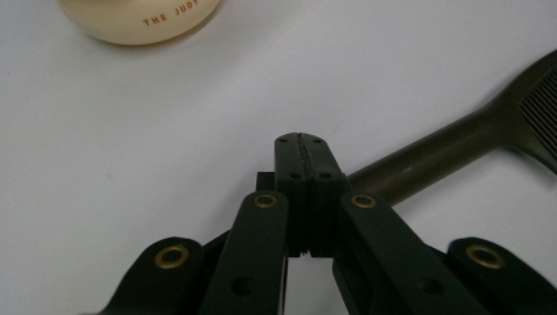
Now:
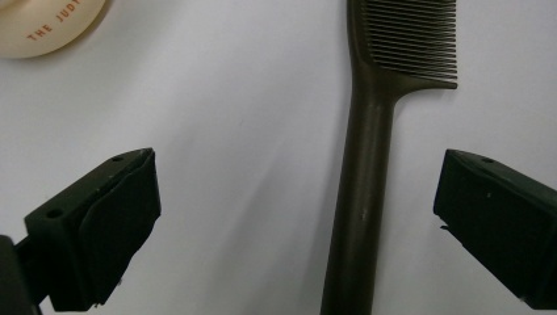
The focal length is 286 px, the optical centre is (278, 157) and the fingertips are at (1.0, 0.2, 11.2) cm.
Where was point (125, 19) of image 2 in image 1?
[227, 27]
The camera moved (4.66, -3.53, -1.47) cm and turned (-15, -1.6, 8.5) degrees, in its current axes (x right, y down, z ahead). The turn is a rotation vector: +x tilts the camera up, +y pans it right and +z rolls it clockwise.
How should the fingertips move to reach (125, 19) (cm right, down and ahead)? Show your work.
Same point in image 1: (227, 27)
Lens distortion: small
Without the rotation = (227, 27) rotated by (15, 1.6, -8.5) degrees = (199, -66)
Parallax in y = -66 - 19 = -85 px
Pixels from centre = -66 - 157 = -223 px
Depth = (focal length × move down - pixels from centre × move ahead) / parallax = (286 × (-3.53) - (-223) × (-1.47)) / (-85) = (-1009.58 - 327.81) / (-85) = -1337.39 / (-85) = 15.7 cm
Right of the camera ≈ -8.5 cm
Down from the camera ≈ -7.8 cm
Offset = (right, down, depth) - fingertips = (-8.5, -7.8, 15.7) - (1.0, 0.2, 11.2) = (-9.5, -8.0, 4.5) cm
Is that point where the fingertips would close? no
